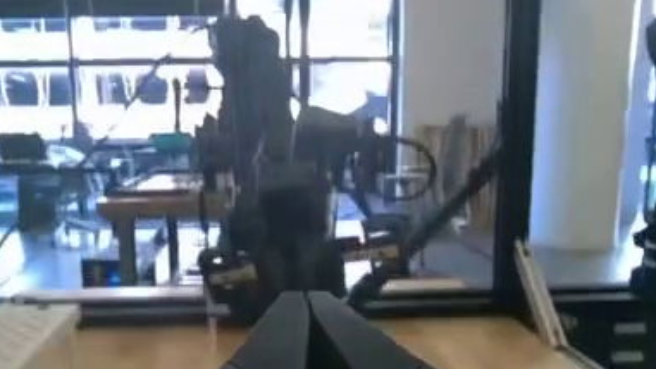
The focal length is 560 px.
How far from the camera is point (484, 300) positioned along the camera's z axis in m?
0.818

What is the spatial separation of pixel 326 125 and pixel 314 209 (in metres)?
0.089

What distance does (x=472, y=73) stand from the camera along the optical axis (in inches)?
151.48

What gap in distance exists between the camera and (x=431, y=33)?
4.052m

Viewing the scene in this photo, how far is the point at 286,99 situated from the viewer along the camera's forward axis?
65.8 cm

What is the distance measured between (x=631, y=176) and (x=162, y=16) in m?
3.578

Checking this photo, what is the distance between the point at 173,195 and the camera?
6.610 feet

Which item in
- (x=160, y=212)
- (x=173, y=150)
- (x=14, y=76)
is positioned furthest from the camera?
(x=14, y=76)

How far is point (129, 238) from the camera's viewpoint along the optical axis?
2046 mm

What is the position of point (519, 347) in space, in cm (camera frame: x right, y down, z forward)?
(23.0, 19.9, 69.7)

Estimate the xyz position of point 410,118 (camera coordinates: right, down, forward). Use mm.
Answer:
(569, -463, 4085)

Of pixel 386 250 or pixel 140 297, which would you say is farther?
pixel 140 297

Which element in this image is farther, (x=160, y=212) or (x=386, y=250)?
(x=160, y=212)

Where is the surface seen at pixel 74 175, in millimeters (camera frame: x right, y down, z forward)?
(-1836, -72, 3871)

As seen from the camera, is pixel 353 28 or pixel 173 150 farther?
pixel 353 28

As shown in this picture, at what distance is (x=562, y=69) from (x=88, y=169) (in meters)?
3.487

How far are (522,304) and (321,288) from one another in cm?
42.9

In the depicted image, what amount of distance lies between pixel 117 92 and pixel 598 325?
376.8 cm

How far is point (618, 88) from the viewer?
4.163 metres

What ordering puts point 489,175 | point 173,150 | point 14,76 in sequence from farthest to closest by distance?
point 14,76 → point 173,150 → point 489,175

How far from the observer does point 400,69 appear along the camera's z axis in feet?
13.703

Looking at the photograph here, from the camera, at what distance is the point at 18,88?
12.671 ft

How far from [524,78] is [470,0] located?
337.2cm
